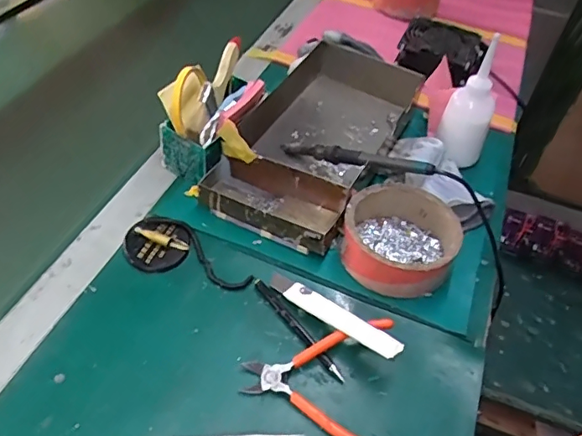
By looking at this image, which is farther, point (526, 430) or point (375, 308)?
point (526, 430)

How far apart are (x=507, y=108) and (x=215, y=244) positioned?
1.846 feet

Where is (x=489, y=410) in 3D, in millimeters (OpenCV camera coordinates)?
(435, 422, 1148)

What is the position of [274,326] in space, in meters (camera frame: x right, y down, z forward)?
(-0.016, 0.108, 0.519)

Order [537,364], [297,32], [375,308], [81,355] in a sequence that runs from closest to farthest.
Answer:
[81,355] → [375,308] → [297,32] → [537,364]

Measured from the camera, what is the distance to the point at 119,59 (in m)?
0.868

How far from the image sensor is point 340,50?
2.548 feet

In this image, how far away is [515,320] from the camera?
1.203 meters

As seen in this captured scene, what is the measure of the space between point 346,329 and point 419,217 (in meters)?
0.185

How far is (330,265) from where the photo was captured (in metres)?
0.565

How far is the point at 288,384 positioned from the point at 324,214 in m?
0.189

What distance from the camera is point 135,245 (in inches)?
22.00

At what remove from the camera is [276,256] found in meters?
0.568

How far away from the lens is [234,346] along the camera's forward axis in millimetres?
501

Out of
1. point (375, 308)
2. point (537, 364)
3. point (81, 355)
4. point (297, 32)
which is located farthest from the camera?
point (537, 364)

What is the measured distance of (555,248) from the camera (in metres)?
1.294

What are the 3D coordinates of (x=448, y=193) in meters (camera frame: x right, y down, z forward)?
(0.194, -0.031, 0.647)

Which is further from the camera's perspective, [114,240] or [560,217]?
[560,217]

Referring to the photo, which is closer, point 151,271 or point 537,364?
point 151,271

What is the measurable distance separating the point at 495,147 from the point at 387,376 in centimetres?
47.9

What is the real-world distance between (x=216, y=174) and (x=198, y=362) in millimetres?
229

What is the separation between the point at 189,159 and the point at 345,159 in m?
0.184

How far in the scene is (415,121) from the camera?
0.754 metres
